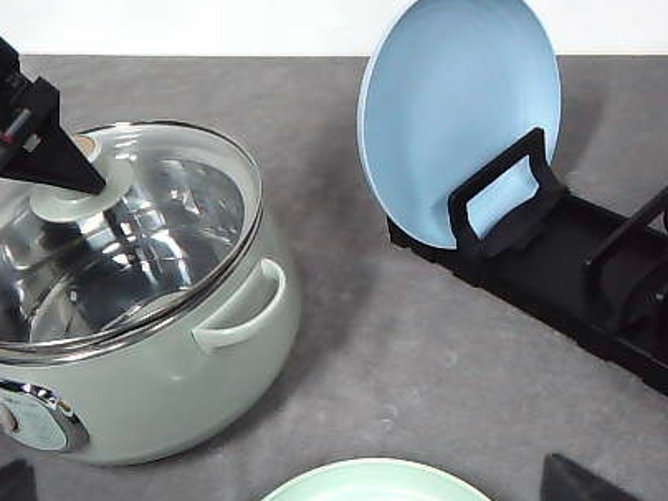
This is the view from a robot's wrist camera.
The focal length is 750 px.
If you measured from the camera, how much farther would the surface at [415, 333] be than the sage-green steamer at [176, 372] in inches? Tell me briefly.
About 4.8in further away.
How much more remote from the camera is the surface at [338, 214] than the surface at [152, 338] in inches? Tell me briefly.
Something like 10.3in.
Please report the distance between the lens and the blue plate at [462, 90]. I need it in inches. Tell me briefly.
I'd say 24.1in.
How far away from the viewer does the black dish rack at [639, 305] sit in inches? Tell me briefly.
Looks like 21.0in.
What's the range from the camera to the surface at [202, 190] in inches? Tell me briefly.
About 23.1in from the camera.
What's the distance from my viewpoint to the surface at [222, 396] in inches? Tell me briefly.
Estimated at 19.2in.
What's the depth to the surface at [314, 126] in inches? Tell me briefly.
It's roughly 32.0in from the lens.
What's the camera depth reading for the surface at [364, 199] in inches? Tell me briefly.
It's 27.9in away.
